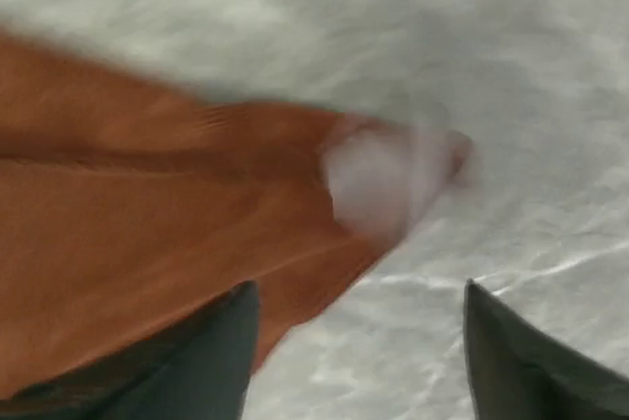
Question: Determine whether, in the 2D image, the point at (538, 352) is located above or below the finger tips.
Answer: below

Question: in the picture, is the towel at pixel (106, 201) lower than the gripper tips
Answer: no

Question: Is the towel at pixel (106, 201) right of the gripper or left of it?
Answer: left

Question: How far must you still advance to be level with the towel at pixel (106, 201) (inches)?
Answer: 1.5

